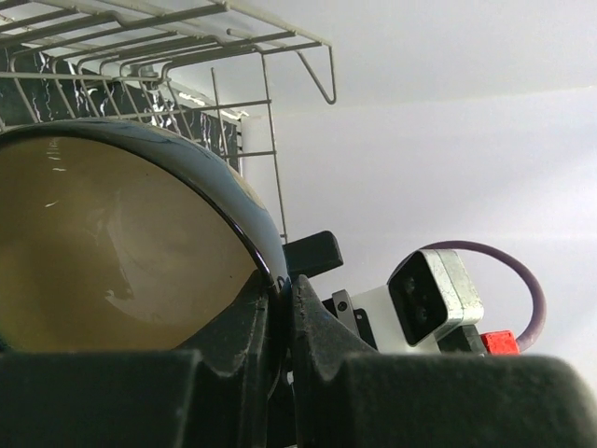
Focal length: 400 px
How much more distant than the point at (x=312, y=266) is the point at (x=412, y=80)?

Approximately 40.4 cm.

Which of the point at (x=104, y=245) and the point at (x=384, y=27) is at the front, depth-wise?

The point at (x=104, y=245).

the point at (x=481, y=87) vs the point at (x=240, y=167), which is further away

The point at (x=240, y=167).

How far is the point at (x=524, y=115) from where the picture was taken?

Approximately 69.2 cm.

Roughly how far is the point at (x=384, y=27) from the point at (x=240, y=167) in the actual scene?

Approximately 40.1 cm.

